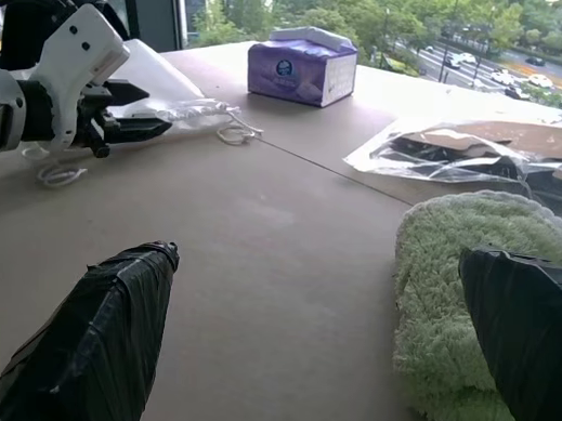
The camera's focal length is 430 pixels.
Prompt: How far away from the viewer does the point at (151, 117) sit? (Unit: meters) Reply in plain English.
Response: Measured from the camera, the point at (151, 117) is 0.403 meters away.

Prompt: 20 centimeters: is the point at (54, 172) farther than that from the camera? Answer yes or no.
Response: Yes.

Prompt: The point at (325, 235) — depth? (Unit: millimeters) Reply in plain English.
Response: The point at (325, 235) sits 291 millimeters from the camera.

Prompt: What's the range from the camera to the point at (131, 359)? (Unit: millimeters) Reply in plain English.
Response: From the lens, the point at (131, 359) is about 72 millimeters away.

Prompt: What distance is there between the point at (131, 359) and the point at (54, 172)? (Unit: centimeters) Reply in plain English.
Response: The distance separating the point at (131, 359) and the point at (54, 172) is roughly 33.2 centimeters.

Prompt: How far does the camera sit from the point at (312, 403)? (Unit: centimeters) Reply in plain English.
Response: From where the picture was taken, the point at (312, 403) is about 17.9 centimeters away.

